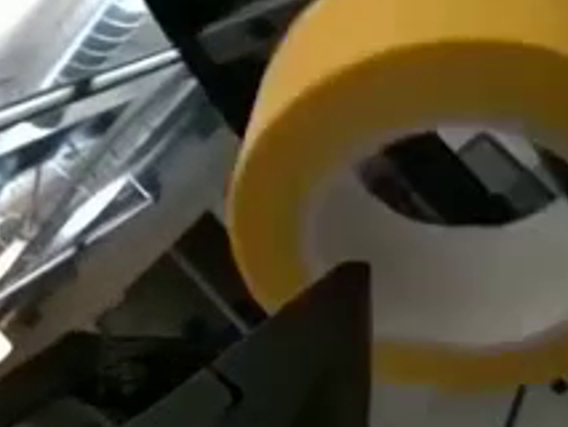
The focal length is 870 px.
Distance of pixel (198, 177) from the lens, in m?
~5.48 m

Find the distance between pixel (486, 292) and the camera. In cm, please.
~12 cm

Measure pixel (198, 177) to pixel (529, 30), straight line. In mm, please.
~5420 mm

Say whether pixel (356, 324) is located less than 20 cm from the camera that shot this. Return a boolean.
true

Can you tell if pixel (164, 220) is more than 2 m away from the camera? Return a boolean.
true

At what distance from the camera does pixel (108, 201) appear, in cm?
~545 cm

